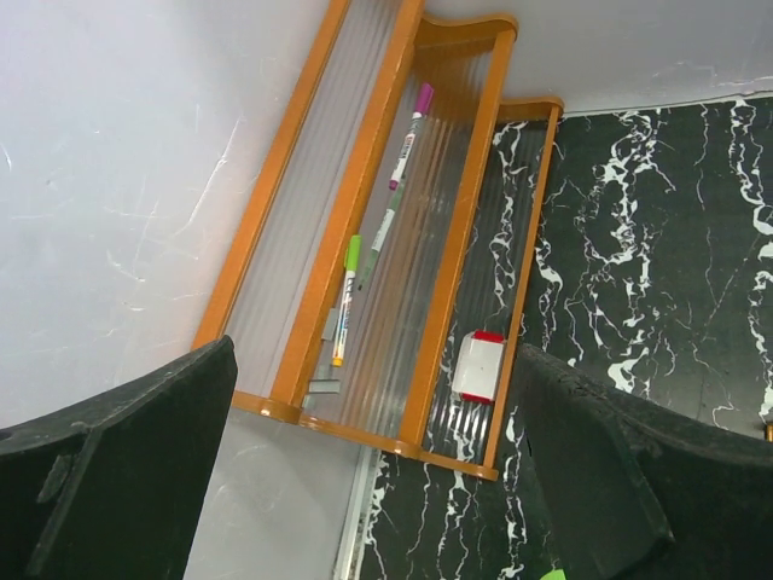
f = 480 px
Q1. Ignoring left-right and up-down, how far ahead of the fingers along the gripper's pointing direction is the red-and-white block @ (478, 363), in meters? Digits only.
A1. 0.207

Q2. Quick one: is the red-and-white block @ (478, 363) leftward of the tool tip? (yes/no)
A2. No

